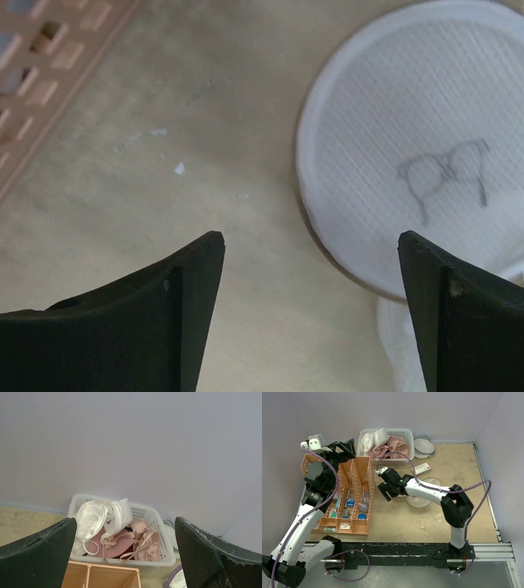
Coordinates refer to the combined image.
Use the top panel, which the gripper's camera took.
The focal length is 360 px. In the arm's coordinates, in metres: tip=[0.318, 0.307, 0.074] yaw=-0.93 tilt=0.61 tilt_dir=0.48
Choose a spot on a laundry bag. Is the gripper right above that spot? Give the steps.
Laundry bag: at (444, 139)
Where the gripper would land: (300, 200)
Gap right in the image ≈ 0.082 m
Gap up in the image ≈ 0.033 m
Image right, in the arm's axes = (cos(yaw), sin(yaw)) = (cos(-0.93), sin(-0.93)) = (0.598, -0.802)
Image up, in the arm's axes = (-sin(yaw), cos(yaw)) = (0.802, 0.598)
Move = gap right · image right + gap up · image up = 0.082 · (0.598, -0.802) + 0.033 · (0.802, 0.598) = (0.076, -0.046) m
Target = tip + move = (0.318, 0.307) + (0.076, -0.046) = (0.394, 0.261) m
Distance to move = √(0.076² + (-0.046)²) = 0.089 m
Lined up (within 0.02 m)? 0.089 ≥ 0.02, so no
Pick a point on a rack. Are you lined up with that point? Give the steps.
Rack: at (10, 106)
Where the gripper would land: (300, 200)
Gap right in the image ≈ -0.115 m
Gap up in the image ≈ 0.055 m
Image right, in the arm's axes = (cos(yaw), sin(yaw)) = (cos(-0.93), sin(-0.93)) = (0.598, -0.802)
Image up, in the arm's axes = (-sin(yaw), cos(yaw)) = (0.802, 0.598)
Move = gap right · image right + gap up · image up = -0.115 · (0.598, -0.802) + 0.055 · (0.802, 0.598) = (-0.025, 0.125) m
Target = tip + move = (0.318, 0.307) + (-0.025, 0.125) = (0.293, 0.432) m
Distance to move = √((-0.025)² + 0.125²) = 0.127 m
Lined up (within 0.02 m)? 0.127 ≥ 0.02, so no
